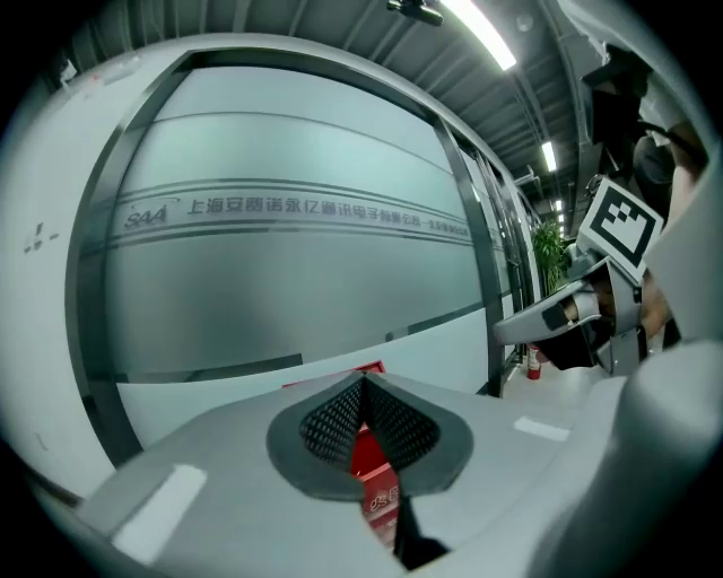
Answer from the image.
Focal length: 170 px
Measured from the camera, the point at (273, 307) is 0.486 metres away.
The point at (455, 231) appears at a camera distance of 1.011 metres.
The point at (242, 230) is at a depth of 0.458 metres.
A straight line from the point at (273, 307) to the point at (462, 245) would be 1.142 metres long.
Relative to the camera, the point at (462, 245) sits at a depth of 1.028 metres.
